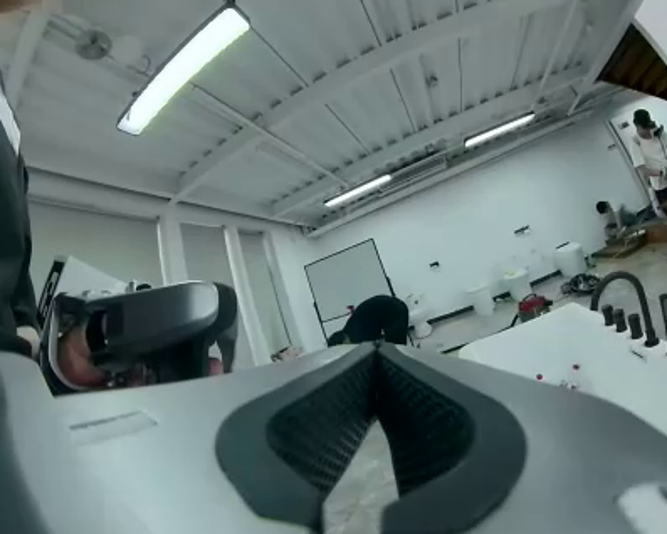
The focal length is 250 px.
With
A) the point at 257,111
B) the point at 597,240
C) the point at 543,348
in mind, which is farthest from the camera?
the point at 597,240

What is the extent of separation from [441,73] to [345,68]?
1.151m

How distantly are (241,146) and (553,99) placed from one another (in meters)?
4.785

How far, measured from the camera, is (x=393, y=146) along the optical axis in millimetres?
3406

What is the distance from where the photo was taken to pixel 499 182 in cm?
403.0

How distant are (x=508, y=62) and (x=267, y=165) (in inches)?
131.92

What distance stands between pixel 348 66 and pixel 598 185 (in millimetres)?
5185

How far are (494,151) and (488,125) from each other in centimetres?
64.2

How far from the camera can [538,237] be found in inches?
149.67

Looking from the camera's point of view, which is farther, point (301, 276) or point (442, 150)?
point (301, 276)

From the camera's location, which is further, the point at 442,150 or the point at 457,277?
the point at 457,277

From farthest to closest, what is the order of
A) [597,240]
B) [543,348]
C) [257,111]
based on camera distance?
[597,240] → [257,111] → [543,348]

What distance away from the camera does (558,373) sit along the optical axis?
1.083 m

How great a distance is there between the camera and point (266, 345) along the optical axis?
12.403ft

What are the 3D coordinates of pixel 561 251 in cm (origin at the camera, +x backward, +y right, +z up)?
(-322.7, 379.2, 11.4)

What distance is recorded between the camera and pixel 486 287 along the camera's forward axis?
3.797 meters

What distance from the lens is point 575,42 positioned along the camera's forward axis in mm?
1487

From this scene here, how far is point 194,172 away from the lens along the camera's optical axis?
2.715 m

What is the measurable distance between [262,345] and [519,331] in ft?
10.916

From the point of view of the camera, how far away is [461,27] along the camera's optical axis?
1325 millimetres

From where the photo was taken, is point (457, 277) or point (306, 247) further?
point (306, 247)

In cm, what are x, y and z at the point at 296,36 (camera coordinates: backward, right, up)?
(-144.2, -35.9, 167.9)

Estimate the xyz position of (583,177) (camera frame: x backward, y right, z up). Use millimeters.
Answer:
(-3227, 4788, 1565)
